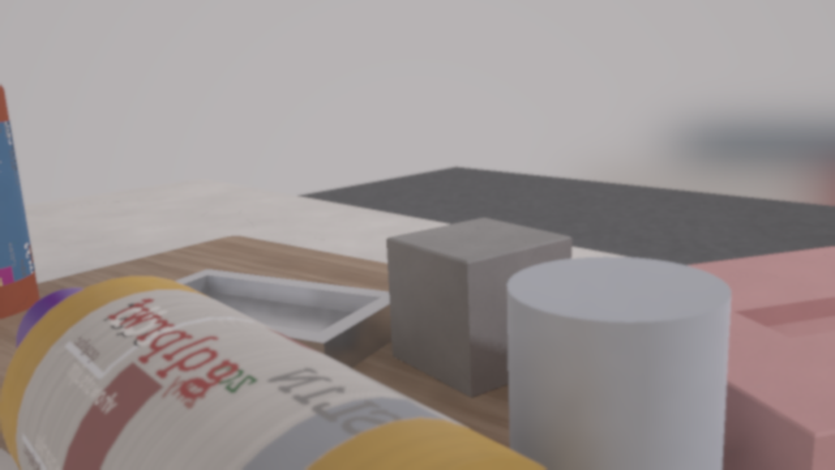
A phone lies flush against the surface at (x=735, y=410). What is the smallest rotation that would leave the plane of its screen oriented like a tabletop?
Approx. 90°
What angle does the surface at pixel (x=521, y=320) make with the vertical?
Approx. 0°
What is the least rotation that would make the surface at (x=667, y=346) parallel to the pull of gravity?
Approx. 0°
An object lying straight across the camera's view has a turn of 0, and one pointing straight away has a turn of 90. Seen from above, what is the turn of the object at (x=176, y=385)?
Approx. 51°
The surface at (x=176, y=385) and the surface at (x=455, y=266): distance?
Approx. 122 mm
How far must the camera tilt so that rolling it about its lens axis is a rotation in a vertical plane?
Approx. 13°
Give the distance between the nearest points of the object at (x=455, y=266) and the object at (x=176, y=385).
Approx. 68 mm
